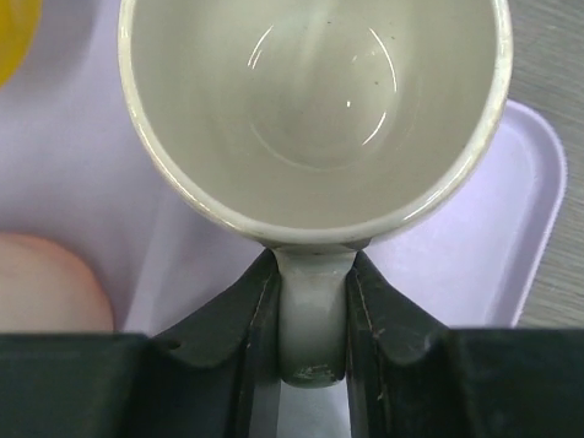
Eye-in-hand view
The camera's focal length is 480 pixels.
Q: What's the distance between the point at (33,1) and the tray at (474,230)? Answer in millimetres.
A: 197 millimeters or so.
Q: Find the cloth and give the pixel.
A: I don't see the cloth anywhere in the frame.
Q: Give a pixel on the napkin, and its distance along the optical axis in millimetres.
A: I can't see the napkin here.
